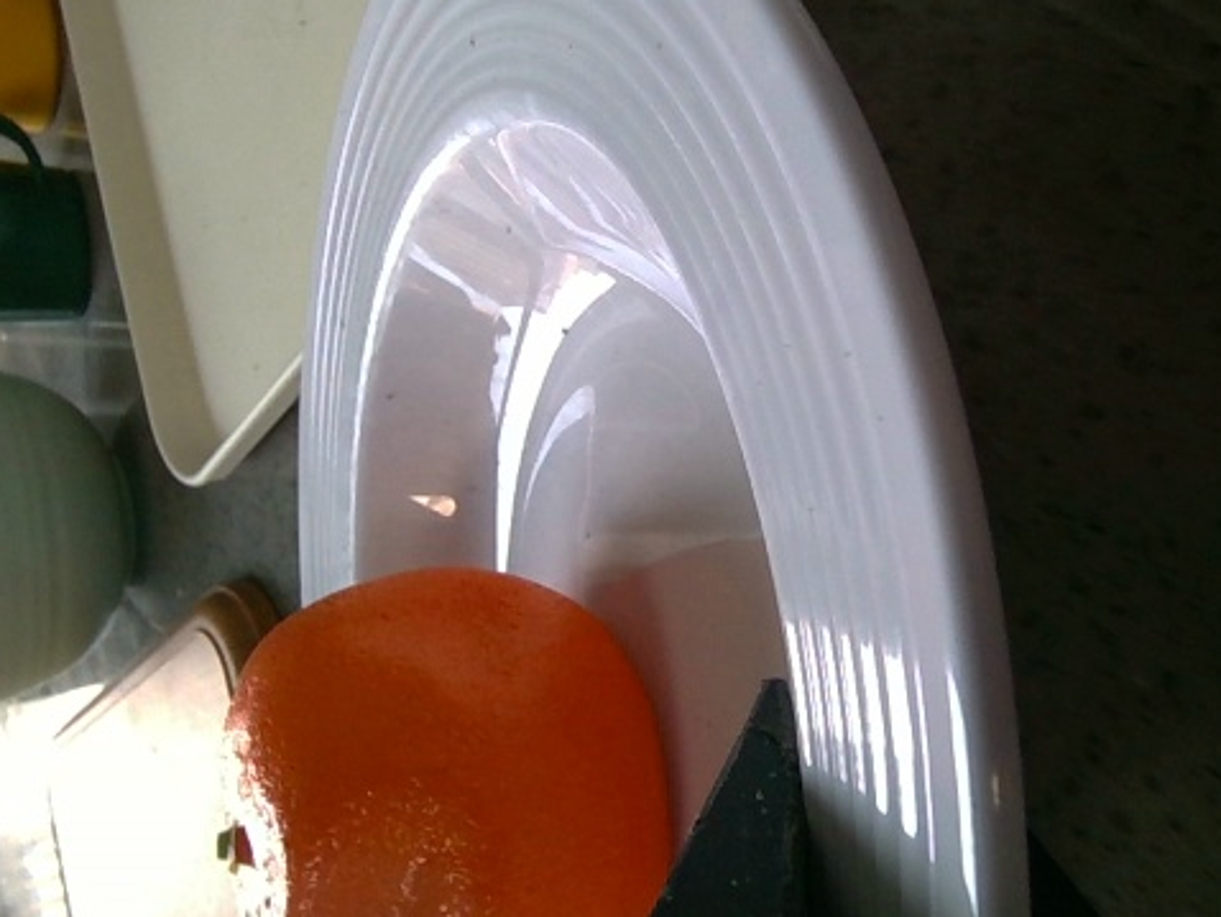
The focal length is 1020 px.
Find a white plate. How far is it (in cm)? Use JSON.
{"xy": [627, 361], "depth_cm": 15.1}
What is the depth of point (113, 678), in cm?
45.0
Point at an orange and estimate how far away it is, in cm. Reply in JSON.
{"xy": [445, 762], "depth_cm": 12.8}
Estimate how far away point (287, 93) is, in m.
0.273
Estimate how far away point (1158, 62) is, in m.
0.110
